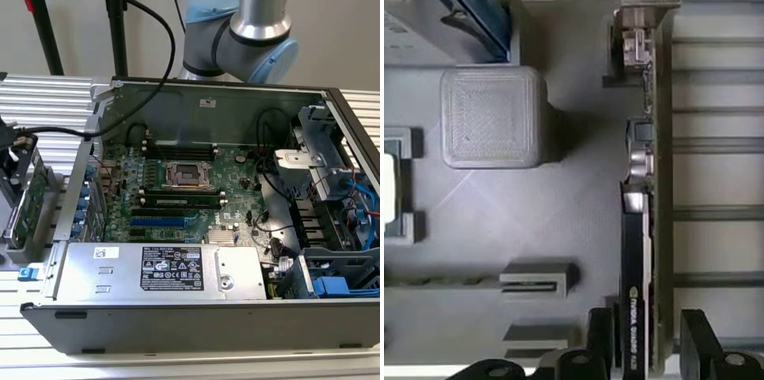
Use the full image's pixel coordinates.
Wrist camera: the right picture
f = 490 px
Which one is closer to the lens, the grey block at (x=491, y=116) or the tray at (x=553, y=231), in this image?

the grey block

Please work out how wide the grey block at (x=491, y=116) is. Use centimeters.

~2.9 cm

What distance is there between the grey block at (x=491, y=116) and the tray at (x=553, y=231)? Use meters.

~0.148 m

